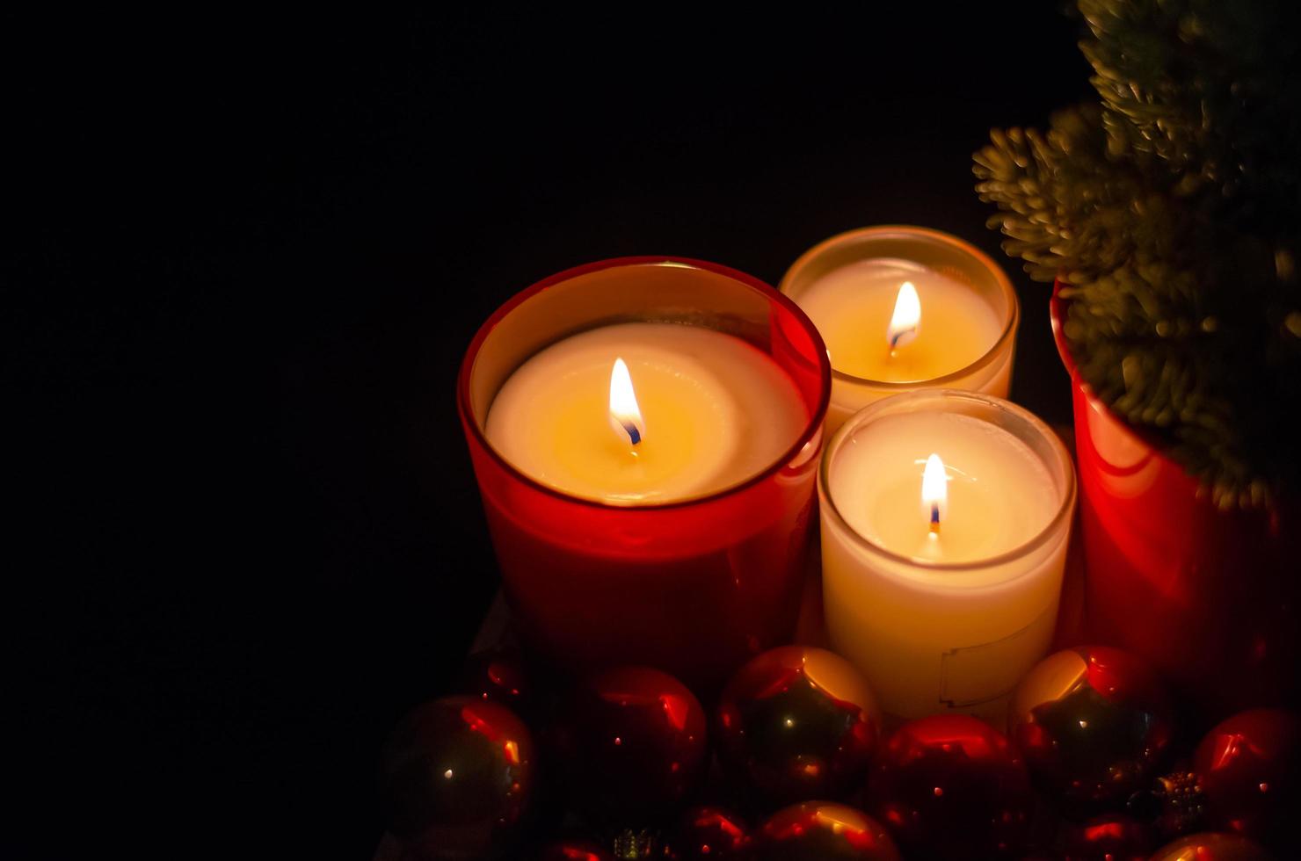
Q1. Need depth of the candle glass rim located at (647, 260) from the camera. Tell me briefly.
A1. The depth is 50.9 centimeters.

Q2. does the red glass candle holder located at (650, 550) sit further than 20 centimeters away from the lens
A2. yes

Q3. Check which of the spot at pixel (53, 698) and the red christmas ball located at (1092, 726) is farther from the camera. Tell me briefly.
A3. Farther: the spot at pixel (53, 698)

Q4. Identify the one closer to the camera: the white pillar candle located at (943, 549) or the spot at pixel (499, 118). Tell me briefly.
A4. The white pillar candle located at (943, 549) is nearer the lens.

Q5. Give me the range from the camera to the red bauble ornament located at (797, 726). Tell me briefly.
A5. 46.6 centimeters from the camera.

Q6. From the camera, how far is the spot at pixel (1162, 34)? Tell me briefly.
A6. Close to 42.2 centimeters.

Q7. Is the camera more than 100 centimeters away from the spot at pixel (274, 155)?
A7. no

